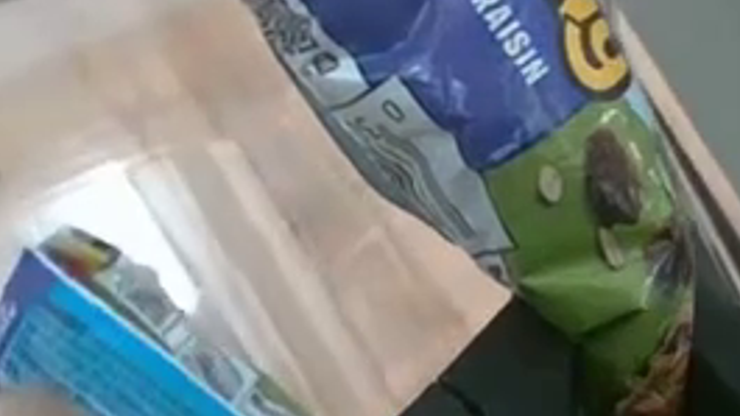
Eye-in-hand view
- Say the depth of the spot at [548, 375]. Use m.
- The distance between the lens and the spot at [548, 375] is 0.08 metres.
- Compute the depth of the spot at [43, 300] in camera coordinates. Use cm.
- The spot at [43, 300] lies at roughly 21 centimetres from the camera.
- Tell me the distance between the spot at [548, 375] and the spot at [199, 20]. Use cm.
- The straight-line distance between the spot at [548, 375] and the spot at [199, 20] is 20 centimetres.
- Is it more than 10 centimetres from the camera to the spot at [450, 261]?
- yes
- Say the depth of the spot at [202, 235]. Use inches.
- Seen from the camera, the spot at [202, 235] lies at a depth of 10 inches.
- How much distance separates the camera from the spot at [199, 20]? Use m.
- In camera coordinates, the spot at [199, 20] has a depth of 0.26 metres.
